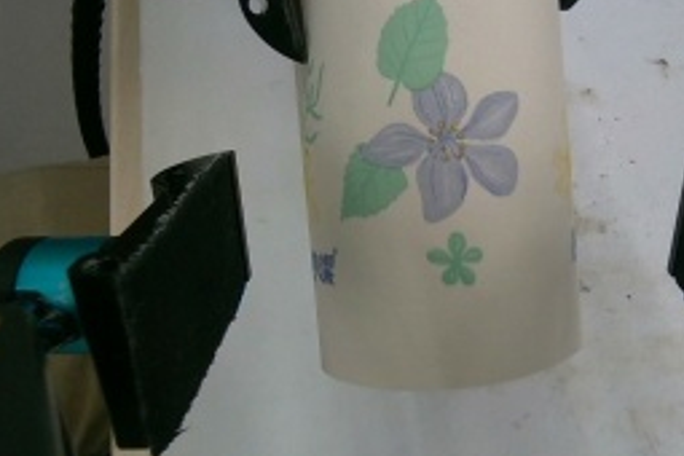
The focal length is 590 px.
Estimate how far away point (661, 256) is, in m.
0.24
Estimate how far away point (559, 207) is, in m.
0.10
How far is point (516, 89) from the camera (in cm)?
9.9
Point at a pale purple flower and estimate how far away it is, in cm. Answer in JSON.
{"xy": [449, 151], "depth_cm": 9.2}
